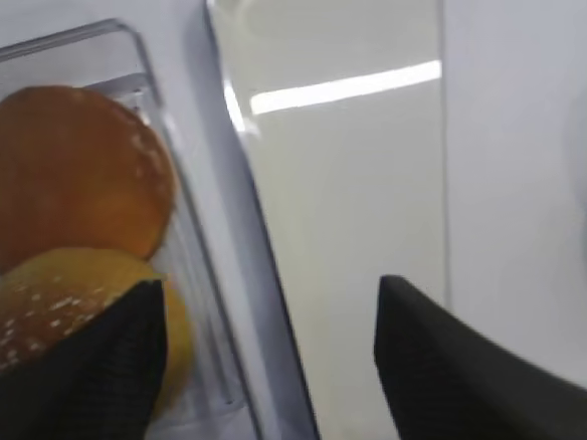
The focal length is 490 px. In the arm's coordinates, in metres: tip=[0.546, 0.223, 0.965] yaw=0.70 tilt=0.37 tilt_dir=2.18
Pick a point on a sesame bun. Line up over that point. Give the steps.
Sesame bun: at (65, 170)
Going straight down, the gripper lands at: (258, 272)
Error right in the picture ≈ -0.085 m
Error up in the picture ≈ 0.049 m
Picture right, in the arm's axes = (cos(yaw), sin(yaw)) = (cos(0.70), sin(0.70)) = (0.765, 0.644)
Picture up, in the arm's axes = (-sin(yaw), cos(yaw)) = (-0.644, 0.765)
Move = error right × picture right + error up × picture up = -0.085 × (0.765, 0.644) + 0.049 × (-0.644, 0.765) = (-0.097, -0.017) m
Target = tip + move = (0.546, 0.223) + (-0.097, -0.017) = (0.449, 0.206) m
Distance to move = √((-0.097)² + (-0.017)²) = 0.098 m
Lined up already (within 0.02 m)? 0.098 ≥ 0.02, so no
